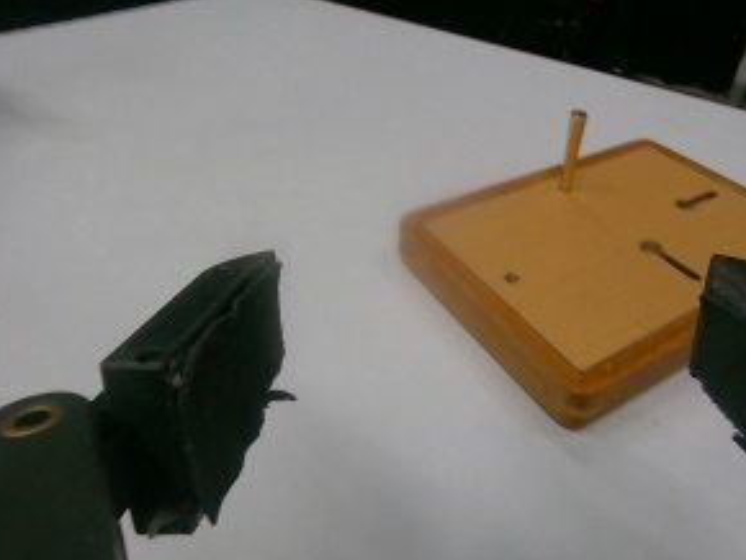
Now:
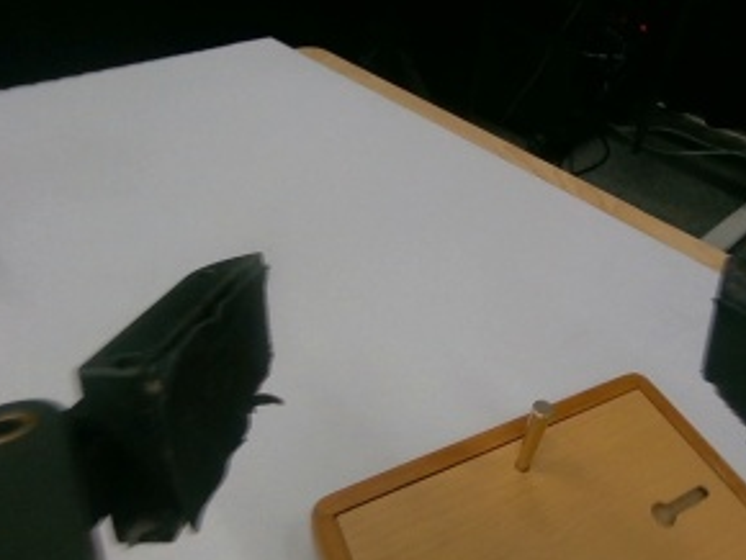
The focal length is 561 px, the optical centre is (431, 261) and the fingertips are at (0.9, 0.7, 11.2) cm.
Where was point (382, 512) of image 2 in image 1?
[458, 218]
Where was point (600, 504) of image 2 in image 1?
[633, 204]
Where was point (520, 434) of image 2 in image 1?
[559, 174]
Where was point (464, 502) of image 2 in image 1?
[523, 209]
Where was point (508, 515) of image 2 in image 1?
[560, 213]
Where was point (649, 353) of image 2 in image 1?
[652, 132]
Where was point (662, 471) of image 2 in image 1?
[678, 185]
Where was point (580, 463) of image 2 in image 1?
[612, 185]
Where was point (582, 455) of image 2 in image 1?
[613, 182]
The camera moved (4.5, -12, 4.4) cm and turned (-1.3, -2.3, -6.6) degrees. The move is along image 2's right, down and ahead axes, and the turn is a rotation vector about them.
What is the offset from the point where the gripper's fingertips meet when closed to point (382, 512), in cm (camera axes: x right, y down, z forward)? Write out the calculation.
In image 1: (458, 218)
Lens distortion: small
Corrected for the turn = (458, 218) rotated by (1.3, 2.3, 6.6) degrees = (486, 210)
Shift in y = 210 − 512 = -302 px
Pixels from centre = 210 − 261 = -51 px
Depth = (focal length × move down − pixels from centre × move ahead) / shift = (561 × (-12) − (-51) × 4.4) / (-302) = (-6732 − (-224.4)) / (-302) = -6507.6 / (-302) = 21.5 cm
Right of the camera = (x − centre x) × depth / focal length = (382 − 431) × 21.5 / 561 = -1.9 cm
Down from the camera = (y − centre y) × depth / focal length = (512 − 261) × 21.5 / 561 = 9.6 cm
Offset = (right, down, depth) − fingertips = (-1.9, 9.6, 21.5) − (0.9, 0.7, 11.2) = (-2.8, 8.9, 10.3) cm
Is that point where the fingertips would close? no
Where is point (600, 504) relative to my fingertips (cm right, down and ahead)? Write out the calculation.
In image 1: (633, 204)
Lens distortion: small
Corrected for the turn = (633, 204) rotated by (1.3, 2.3, 6.6) degrees = (665, 215)
Shift in y = 215 − 504 = -289 px
Pixels from centre = 215 − 261 = -46 px
Depth = (focal length × move down − pixels from centre × move ahead) / shift = (561 × (-12) − (-46) × 4.4) / (-289) = (-6732 − (-202.4)) / (-289) = -6529.6 / (-289) = 22.6 cm
Right of the camera = (x − centre x) × depth / focal length = (600 − 431) × 22.6 / 561 = 6.8 cm
Down from the camera = (y − centre y) × depth / focal length = (504 − 261) × 22.6 / 561 = 9.8 cm
Offset = (right, down, depth) − fingertips = (6.8, 9.8, 22.6) − (0.9, 0.7, 11.2) = (5.9, 9.1, 11.4) cm
Is that point where the fingertips would close? no
